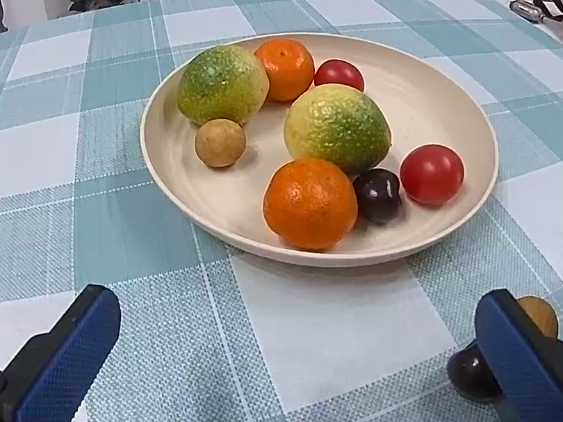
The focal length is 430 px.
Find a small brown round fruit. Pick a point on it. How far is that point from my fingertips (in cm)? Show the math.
Where the fingertips would meet: at (296, 276), depth ≈ 13.1 cm
Small brown round fruit: at (222, 142), depth ≈ 21.5 cm
Forward = object depth − fingertip depth = 21.5 − 13.1 = 8.4 cm
Right of the fingertips ≈ -3.8 cm
Down from the fingertips ≈ -4.6 cm
Straight-line distance = √(forward² + right² + down²) = √(8.4² + (-3.8)² + (-4.6)²) = 10.3 cm
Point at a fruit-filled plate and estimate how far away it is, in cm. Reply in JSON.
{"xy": [422, 104], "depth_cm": 27.8}
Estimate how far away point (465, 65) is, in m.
0.347
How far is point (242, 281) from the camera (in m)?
0.182
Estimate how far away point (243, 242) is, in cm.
16.2
